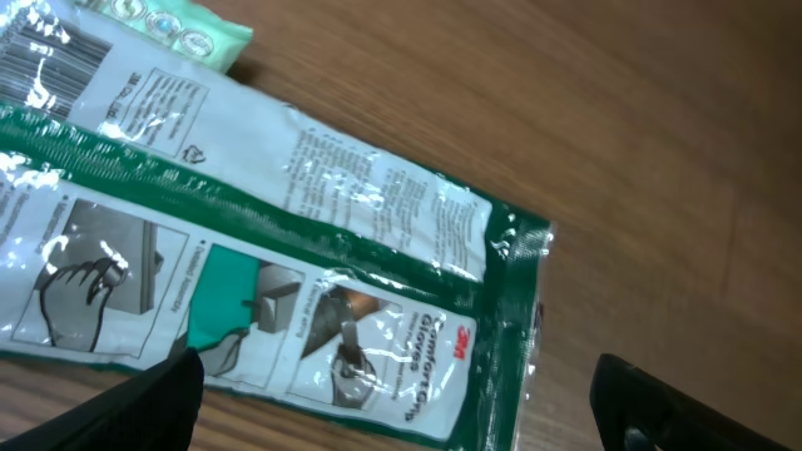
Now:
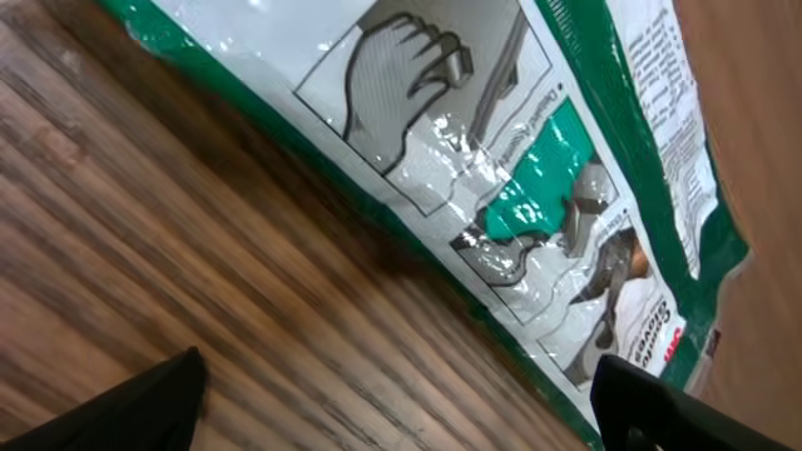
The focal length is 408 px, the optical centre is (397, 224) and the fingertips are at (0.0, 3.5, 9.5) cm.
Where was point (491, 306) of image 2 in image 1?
[232, 385]
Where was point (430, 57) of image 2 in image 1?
[91, 278]
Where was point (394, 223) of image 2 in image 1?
[122, 368]
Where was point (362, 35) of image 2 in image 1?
[40, 292]
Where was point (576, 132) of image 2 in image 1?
[235, 258]
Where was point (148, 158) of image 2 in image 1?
out of view
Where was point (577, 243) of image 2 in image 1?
[277, 321]
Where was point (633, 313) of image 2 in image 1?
[384, 339]
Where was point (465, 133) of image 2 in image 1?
[139, 303]
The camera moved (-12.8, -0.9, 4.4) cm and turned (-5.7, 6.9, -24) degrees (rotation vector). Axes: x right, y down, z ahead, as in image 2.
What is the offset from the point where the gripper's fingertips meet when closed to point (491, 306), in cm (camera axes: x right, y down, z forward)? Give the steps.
Same point in image 1: (232, 385)
Lens distortion: small
With the camera's turn undone = (232, 385) rotated by (5.7, -6.9, 24) degrees = (132, 256)
Shift in x = 132 - 491 = -359 px
Pixels from centre = 132 - 397 = -265 px
Depth = (focal length · move right - pixels from centre · move ahead) / shift = (408 · (-12.8) - (-265) · 4.4) / (-359) = (-5222.4 - (-1166)) / (-359) = -4056.4 / (-359) = 11.3 cm
Right of the camera = (x - centre x) · depth / focal length = (491 - 397) · 11.3 / 408 = 2.6 cm
Down from the camera = (y - centre y) · depth / focal length = (306 - 224) · 11.3 / 408 = 2.3 cm
Offset = (right, down, depth) - fingertips = (2.6, 2.3, 11.3) - (0.0, 3.5, 9.5) = (2.6, -1.2, 1.8) cm
Between the fingers? no
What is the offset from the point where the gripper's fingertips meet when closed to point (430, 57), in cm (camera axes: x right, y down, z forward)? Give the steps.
Same point in image 1: (91, 278)
Lens distortion: small
With the camera's turn undone = (91, 278) rotated by (5.7, -6.9, 24) degrees = (18, 87)
Shift in x = 18 - 430 = -412 px
Pixels from centre = 18 - 397 = -379 px
Depth = (focal length · move right - pixels from centre · move ahead) / shift = (408 · (-12.8) - (-379) · 4.4) / (-412) = (-5222.4 - (-1667.6)) / (-412) = -3554.8 / (-412) = 8.6 cm
Right of the camera = (x - centre x) · depth / focal length = (430 - 397) · 8.6 / 408 = 0.7 cm
Down from the camera = (y - centre y) · depth / focal length = (57 - 224) · 8.6 / 408 = -3.5 cm
Offset = (right, down, depth) - fingertips = (0.7, -3.5, 8.6) - (0.0, 3.5, 9.5) = (0.7, -7.0, -0.9) cm
Between the fingers? no
